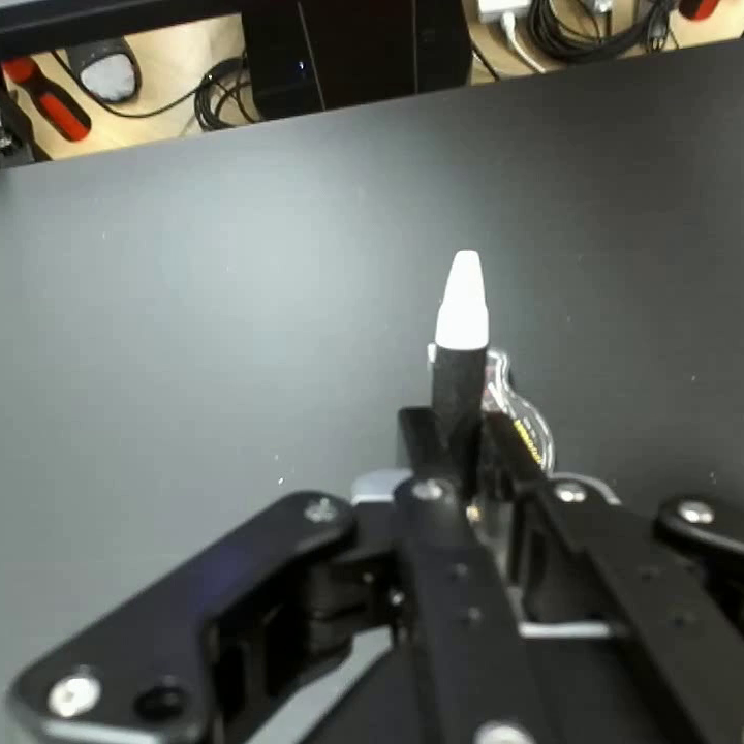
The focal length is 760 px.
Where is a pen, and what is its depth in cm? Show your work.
Pixel: (464, 313)
Endpoints: (431, 368), (484, 373)
Apparent size = √((484 − 431)² + (373 − 368)²) = 53 px
Actual size ≈ 1.2 cm
Distance = focal length × actual size ÷ apparent size = 760 × 1.2 ÷ 53 = 17.2 cm
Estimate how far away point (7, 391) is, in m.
0.44
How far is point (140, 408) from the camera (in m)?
0.42
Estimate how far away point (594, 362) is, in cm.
39.7
